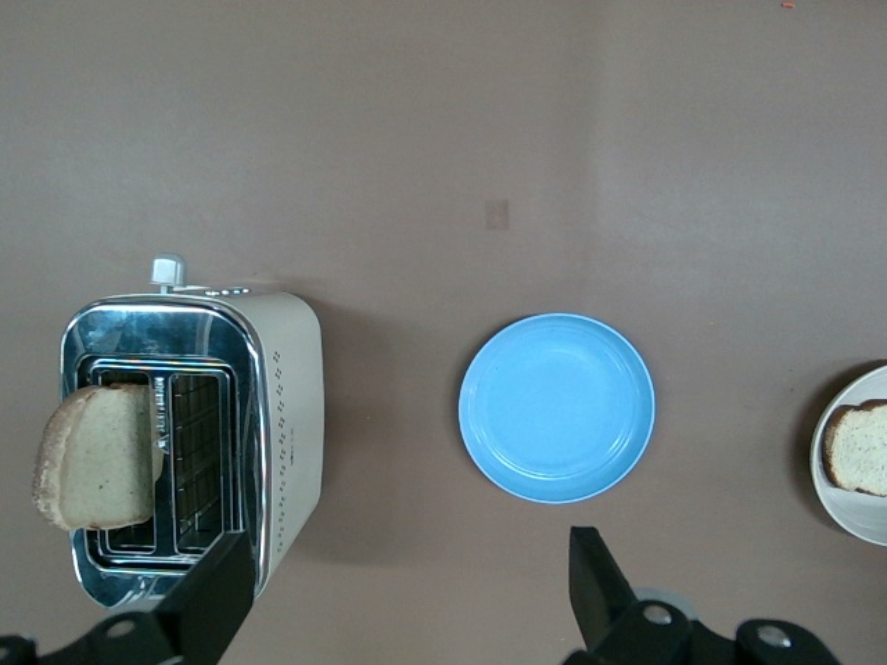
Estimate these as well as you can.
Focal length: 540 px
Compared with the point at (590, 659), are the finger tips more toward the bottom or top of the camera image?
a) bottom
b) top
b)
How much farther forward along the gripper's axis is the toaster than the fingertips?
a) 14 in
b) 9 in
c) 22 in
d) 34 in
b)
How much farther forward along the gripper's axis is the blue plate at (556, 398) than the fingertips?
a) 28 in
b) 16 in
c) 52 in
b)
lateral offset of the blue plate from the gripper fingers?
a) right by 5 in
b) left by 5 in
a)
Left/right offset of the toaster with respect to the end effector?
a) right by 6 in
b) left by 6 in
b)
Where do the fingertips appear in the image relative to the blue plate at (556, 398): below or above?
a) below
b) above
a)
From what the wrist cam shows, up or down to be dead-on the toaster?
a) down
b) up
b)
